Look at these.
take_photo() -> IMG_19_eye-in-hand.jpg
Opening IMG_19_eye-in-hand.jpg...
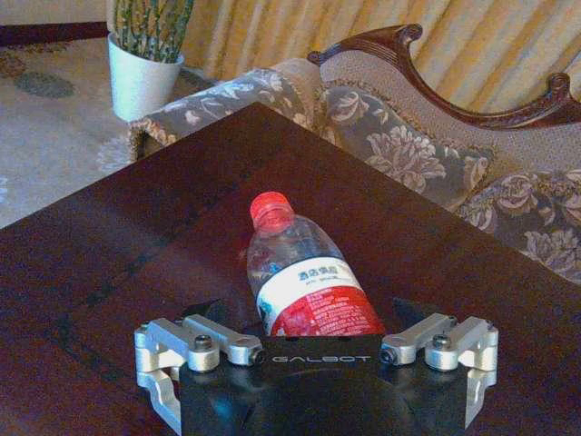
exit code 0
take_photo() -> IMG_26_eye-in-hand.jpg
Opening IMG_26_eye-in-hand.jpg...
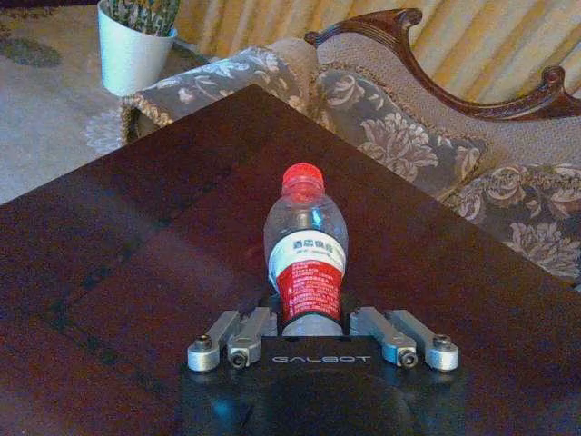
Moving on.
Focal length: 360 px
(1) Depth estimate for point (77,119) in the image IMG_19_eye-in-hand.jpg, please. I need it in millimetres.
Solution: Approximately 1655 mm.
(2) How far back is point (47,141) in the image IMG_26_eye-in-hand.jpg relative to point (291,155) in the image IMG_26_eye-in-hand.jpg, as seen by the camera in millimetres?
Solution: Approximately 977 mm.
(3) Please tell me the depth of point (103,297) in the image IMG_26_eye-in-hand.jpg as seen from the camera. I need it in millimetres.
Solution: Approximately 206 mm.
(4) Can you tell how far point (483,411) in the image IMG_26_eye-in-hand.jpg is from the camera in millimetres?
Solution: Approximately 264 mm.
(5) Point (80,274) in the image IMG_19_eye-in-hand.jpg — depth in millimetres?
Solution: Approximately 216 mm.
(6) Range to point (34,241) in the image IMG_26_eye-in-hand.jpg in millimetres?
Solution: Approximately 212 mm.
